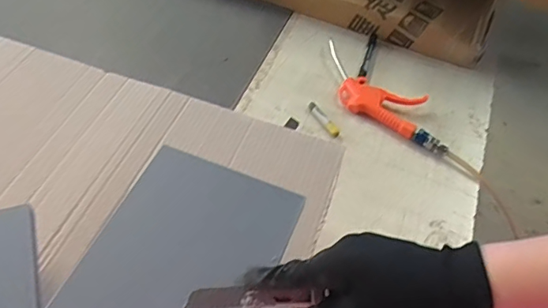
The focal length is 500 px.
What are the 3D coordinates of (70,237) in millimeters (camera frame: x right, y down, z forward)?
(-200, 82, 493)

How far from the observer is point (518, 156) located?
164.4 cm

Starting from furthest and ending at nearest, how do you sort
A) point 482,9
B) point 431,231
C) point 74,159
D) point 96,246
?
point 482,9, point 431,231, point 74,159, point 96,246

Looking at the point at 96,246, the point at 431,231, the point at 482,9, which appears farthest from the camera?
the point at 482,9

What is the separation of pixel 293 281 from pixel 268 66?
0.540 meters

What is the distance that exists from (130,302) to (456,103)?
61.7 cm

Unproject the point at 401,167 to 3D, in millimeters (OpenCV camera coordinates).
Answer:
(192, 21, 754)

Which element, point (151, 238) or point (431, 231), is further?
point (431, 231)

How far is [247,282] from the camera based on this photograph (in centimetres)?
39.9

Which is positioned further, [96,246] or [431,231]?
[431,231]

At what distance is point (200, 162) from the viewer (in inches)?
18.76

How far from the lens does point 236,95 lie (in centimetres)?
82.2

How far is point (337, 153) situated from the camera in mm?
591

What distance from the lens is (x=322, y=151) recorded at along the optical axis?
1.952ft

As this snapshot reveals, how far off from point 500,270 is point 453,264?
0.031 meters

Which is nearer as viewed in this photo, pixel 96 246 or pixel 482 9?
pixel 96 246

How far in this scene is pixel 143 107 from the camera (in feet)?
2.035

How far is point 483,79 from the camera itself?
885 mm

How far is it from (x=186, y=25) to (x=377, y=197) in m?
0.473

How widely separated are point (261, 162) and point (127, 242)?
188 millimetres

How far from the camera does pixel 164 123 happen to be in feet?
2.009

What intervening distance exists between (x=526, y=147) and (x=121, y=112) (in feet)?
4.805

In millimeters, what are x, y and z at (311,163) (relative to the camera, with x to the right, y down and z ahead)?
(44, 11, 586)
